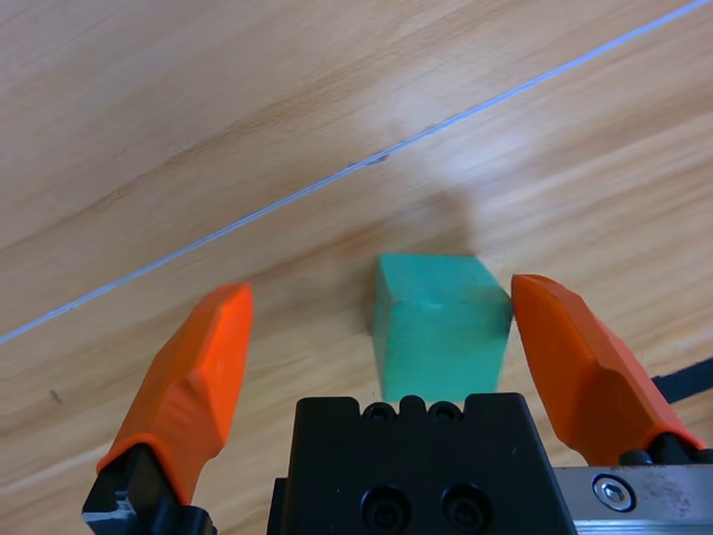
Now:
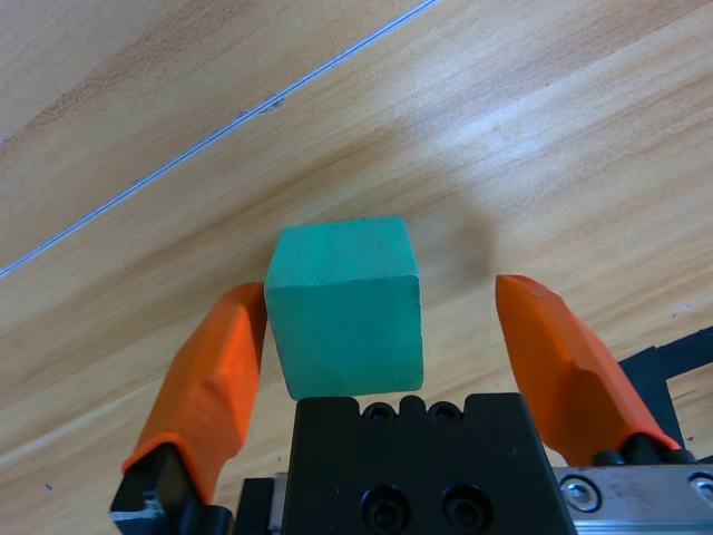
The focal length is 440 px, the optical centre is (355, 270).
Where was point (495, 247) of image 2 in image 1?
hidden
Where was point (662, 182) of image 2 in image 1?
[673, 238]
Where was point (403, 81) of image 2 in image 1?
[486, 148]
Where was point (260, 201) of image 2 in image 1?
[355, 236]
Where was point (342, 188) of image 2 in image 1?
[425, 229]
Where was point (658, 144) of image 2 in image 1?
[673, 209]
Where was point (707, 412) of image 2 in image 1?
[699, 435]
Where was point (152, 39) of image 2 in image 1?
[291, 100]
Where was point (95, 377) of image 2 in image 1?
hidden
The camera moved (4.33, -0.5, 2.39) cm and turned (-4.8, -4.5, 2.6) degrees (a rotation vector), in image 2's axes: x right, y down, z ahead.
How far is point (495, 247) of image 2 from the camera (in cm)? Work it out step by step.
In image 1: hidden, so can't triangulate
Depth ≈ 15.4 cm
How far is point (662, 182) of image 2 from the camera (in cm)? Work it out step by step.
In image 1: (673, 238)
Lens distortion: small
Without the rotation = (673, 238) rotated by (4.8, 4.5, -2.6) degrees = (730, 181)
Disparity in x = 730 - 662 = 68 px
Pixels from centre = 730 - 355 = 375 px
Depth = (focal length * move right - pixels from centre * move ahead) / disparity = (440 * 4.33 - 375 * 2.39) / 68 = (1905.2 - 896.25) / 68 = 1008.95 / 68 = 14.8 cm
